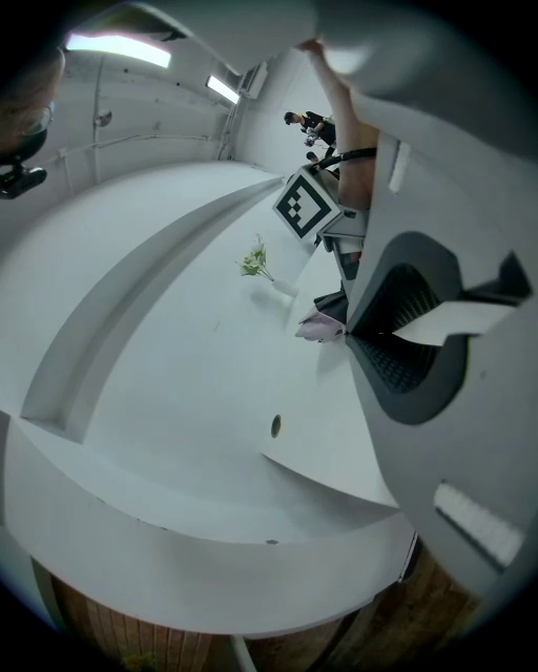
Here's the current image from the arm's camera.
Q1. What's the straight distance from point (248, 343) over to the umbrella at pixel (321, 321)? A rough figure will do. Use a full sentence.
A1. The 3D distance between point (248, 343) and the umbrella at pixel (321, 321) comes to 41 cm.

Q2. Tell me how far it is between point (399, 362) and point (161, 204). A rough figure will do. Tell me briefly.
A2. Straight-line distance, point (399, 362) to point (161, 204): 127 cm.

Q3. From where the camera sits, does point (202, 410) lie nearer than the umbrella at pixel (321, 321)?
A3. no

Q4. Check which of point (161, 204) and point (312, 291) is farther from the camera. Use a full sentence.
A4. Of point (161, 204) and point (312, 291), the one sitting further away is point (161, 204).

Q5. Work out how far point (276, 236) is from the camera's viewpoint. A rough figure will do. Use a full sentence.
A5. From the lens, point (276, 236) is about 115 cm away.

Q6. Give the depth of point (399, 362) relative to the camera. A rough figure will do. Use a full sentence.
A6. In this image, the depth of point (399, 362) is roughly 7 cm.

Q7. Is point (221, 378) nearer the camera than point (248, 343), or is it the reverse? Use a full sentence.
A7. Weighing point (221, 378) against point (248, 343) for camera distance, the nearer is point (221, 378).

